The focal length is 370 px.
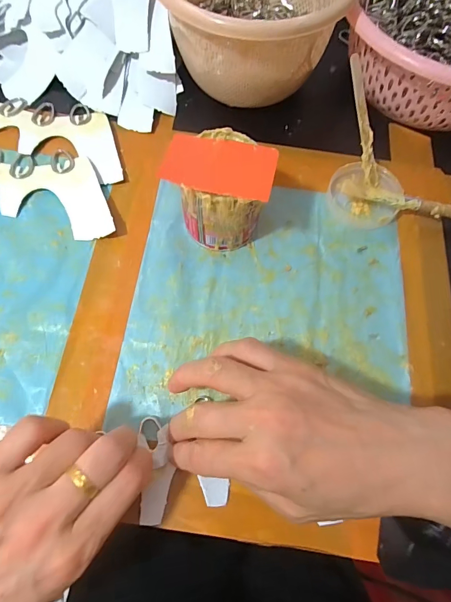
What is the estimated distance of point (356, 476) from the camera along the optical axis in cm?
18.9

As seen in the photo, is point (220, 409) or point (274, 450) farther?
point (220, 409)

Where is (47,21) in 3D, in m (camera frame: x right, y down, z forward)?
(-0.180, -0.283, 0.373)

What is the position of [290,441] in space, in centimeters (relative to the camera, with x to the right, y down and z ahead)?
(3.3, 7.2, 18.9)

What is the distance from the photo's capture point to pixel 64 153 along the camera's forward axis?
1.161ft

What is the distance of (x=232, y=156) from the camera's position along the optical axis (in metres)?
0.268

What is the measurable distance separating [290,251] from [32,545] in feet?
0.865

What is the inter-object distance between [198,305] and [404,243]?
0.629 feet

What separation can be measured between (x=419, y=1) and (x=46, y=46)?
386 mm

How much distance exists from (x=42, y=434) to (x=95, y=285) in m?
0.133

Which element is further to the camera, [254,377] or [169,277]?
[169,277]

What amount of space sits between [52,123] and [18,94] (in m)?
0.059

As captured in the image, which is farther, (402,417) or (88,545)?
(402,417)

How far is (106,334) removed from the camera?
0.290 metres

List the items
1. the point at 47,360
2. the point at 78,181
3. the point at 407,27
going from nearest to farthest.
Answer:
1. the point at 47,360
2. the point at 78,181
3. the point at 407,27

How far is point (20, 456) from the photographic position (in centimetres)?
19.6

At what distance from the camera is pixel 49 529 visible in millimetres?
179

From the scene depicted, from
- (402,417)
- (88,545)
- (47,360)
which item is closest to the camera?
(88,545)

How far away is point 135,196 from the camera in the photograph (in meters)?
0.339

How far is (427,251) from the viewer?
0.324 meters

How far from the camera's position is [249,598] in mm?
375

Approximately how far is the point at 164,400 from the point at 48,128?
292 mm

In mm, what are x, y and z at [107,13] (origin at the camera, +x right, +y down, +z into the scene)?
(-117, -283, 365)
